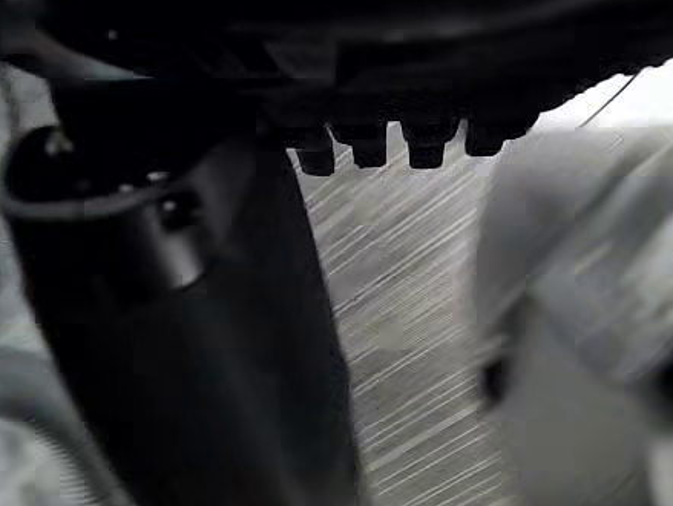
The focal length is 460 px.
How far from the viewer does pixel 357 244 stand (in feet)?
2.09

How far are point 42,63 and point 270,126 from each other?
0.03m

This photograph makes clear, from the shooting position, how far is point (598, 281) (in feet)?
0.58

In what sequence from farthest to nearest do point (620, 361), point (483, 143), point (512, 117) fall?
1. point (620, 361)
2. point (483, 143)
3. point (512, 117)

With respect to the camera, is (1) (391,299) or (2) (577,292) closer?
(2) (577,292)

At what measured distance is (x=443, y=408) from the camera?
26.41 inches

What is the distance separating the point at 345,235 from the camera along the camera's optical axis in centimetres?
63.6

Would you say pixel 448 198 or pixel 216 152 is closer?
pixel 216 152

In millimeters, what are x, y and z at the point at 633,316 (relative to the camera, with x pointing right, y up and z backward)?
(109, -24, -160)

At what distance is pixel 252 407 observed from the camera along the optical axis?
60 millimetres

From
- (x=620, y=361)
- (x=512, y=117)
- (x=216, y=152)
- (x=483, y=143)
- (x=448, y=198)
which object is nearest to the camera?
(x=216, y=152)

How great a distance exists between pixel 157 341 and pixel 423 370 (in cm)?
64.5

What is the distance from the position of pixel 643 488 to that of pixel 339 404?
11.7 centimetres

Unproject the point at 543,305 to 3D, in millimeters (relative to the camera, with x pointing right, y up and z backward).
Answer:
(88, -23, -190)

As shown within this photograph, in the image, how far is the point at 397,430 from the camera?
27.26 inches

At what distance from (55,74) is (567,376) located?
178 mm

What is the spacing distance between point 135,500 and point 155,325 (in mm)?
23

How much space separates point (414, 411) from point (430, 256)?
0.782 feet

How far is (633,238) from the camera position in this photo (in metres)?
0.18

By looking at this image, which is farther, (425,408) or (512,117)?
(425,408)

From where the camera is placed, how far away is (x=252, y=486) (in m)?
0.06

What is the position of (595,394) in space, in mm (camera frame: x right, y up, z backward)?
(92, -51, -156)

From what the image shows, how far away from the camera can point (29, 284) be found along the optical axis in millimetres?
53
